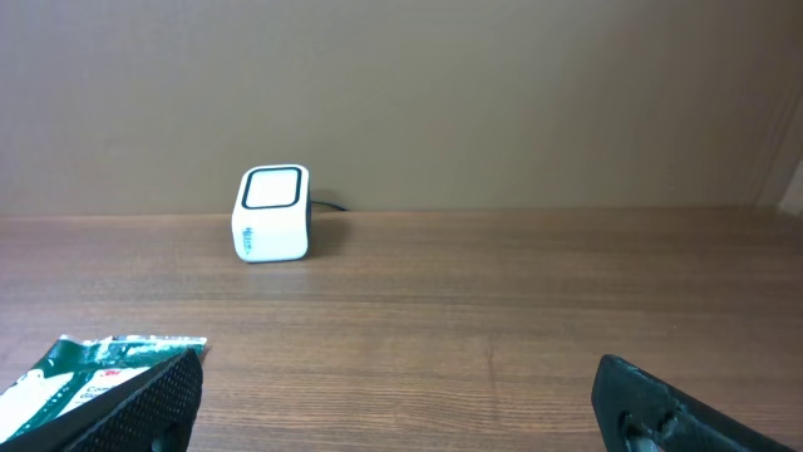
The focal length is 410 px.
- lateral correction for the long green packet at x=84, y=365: left
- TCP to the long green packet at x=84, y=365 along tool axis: 19 cm
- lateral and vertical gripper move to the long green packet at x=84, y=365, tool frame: left by 27 cm, down by 19 cm
